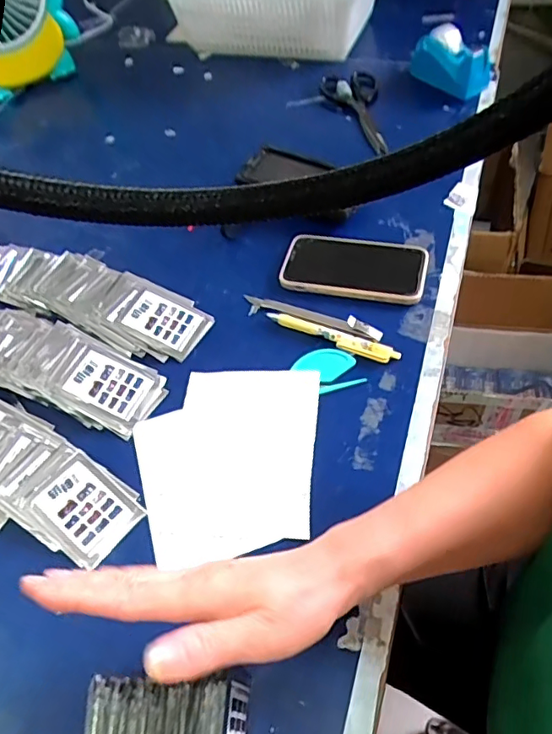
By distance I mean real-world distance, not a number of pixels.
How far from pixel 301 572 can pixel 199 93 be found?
32.65 inches

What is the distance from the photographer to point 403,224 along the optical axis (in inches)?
23.77

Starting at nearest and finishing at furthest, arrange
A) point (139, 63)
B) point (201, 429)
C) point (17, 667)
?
1. point (17, 667)
2. point (201, 429)
3. point (139, 63)

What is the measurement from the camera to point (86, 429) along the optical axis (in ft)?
1.632

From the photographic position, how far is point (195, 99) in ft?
2.892

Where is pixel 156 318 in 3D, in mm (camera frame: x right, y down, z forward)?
(-121, -50, 550)

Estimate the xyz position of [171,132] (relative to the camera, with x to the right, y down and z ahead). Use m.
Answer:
(-0.152, -0.344, 0.787)

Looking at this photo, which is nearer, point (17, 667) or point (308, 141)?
point (17, 667)

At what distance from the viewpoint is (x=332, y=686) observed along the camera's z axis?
35.4 cm

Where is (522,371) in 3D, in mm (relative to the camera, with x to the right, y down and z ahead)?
(450, 8, 939)

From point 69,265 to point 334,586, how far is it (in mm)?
475

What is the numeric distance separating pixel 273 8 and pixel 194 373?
66.9 centimetres

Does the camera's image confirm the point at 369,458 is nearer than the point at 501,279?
Yes

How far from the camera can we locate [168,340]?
54.1 centimetres

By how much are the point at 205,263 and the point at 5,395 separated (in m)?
0.244

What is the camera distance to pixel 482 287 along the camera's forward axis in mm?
808

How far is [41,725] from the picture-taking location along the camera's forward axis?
36.7cm

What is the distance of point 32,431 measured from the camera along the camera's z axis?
481 mm

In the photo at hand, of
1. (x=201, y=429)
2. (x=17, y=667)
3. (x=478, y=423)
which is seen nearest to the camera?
(x=17, y=667)

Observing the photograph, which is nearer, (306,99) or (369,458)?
(369,458)

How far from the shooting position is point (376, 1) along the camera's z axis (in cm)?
93.2

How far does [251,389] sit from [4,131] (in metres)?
0.690

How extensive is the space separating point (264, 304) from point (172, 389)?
13.2 cm
